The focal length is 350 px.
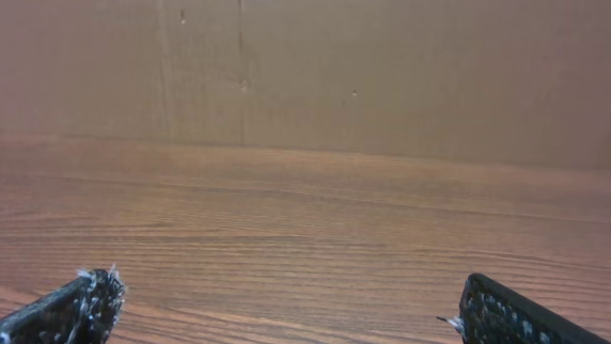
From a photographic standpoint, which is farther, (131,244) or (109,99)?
(109,99)

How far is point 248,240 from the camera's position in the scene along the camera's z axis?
40.4 cm

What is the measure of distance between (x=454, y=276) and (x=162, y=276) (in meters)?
0.30

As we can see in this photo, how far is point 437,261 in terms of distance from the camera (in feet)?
1.26

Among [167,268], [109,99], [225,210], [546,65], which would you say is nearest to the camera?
[167,268]

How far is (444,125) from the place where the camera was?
1.962 feet

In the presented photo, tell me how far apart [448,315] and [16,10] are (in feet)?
2.65

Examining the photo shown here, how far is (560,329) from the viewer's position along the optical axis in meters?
0.07

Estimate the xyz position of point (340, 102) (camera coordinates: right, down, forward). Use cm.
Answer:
(5.9, -12.1, 59.9)

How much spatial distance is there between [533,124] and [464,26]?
20.6 centimetres

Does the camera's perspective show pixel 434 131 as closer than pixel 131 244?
No

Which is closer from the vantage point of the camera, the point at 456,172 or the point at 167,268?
the point at 167,268

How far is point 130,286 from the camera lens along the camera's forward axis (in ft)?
1.10

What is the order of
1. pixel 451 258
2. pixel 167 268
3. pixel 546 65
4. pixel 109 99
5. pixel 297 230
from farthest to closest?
pixel 109 99, pixel 546 65, pixel 297 230, pixel 451 258, pixel 167 268

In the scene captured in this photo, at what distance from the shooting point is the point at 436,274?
36.5 cm

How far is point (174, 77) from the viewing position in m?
0.61

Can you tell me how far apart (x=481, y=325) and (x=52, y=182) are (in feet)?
1.98

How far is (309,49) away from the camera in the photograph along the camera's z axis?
565mm

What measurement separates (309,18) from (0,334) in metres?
0.56

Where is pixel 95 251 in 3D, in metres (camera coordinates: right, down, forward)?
(-0.233, 0.088, 0.376)

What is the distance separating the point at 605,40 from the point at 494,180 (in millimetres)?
256

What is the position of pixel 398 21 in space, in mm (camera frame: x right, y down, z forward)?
(144, -232, 533)

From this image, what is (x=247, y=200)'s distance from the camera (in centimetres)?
48.1
